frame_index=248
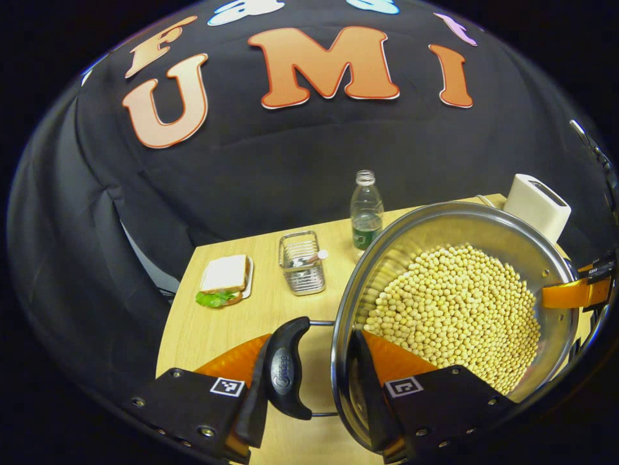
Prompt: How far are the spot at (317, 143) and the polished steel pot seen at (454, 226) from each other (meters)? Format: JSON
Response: {"estimate_m": 0.428}

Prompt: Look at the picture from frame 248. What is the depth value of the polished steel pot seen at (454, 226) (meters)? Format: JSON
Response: {"estimate_m": 0.183}

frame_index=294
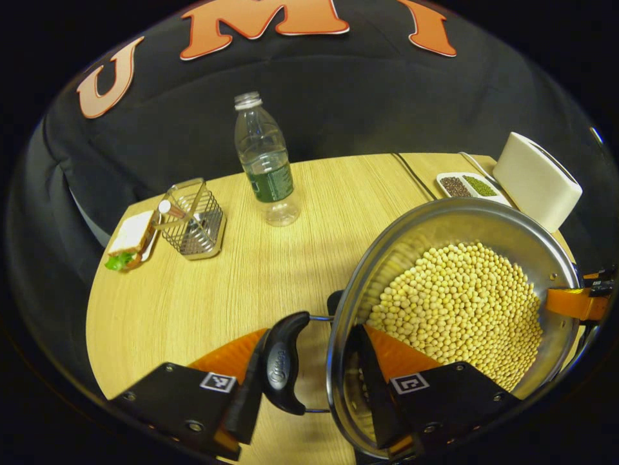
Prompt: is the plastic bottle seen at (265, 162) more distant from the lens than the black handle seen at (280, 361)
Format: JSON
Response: {"estimate": true}

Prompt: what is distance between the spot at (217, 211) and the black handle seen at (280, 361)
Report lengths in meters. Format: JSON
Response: {"estimate_m": 0.268}

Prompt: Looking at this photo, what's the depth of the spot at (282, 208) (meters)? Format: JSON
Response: {"estimate_m": 0.258}

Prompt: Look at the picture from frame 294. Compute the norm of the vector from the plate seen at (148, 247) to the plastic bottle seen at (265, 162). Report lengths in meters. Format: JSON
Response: {"estimate_m": 0.292}

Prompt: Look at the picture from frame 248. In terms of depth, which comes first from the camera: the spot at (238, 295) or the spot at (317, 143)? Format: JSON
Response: {"estimate": "spot at (238, 295)"}

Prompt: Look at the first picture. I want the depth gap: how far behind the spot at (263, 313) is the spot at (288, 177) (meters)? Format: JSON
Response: {"estimate_m": 0.188}

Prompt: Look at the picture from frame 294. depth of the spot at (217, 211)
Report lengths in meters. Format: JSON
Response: {"estimate_m": 0.297}

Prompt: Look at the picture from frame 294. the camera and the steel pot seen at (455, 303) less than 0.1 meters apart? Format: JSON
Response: {"estimate": false}

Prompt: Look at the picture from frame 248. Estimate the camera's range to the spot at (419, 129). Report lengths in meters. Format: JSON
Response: {"estimate_m": 0.460}

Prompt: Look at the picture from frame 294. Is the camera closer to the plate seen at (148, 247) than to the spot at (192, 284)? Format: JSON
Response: {"estimate": false}

